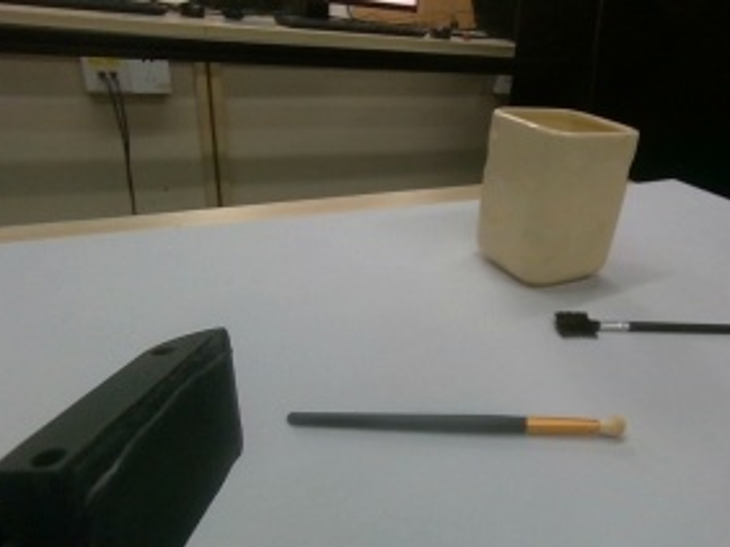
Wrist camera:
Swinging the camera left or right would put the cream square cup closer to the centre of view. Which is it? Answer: Right.
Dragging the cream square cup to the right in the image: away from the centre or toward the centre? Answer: Away from the centre.
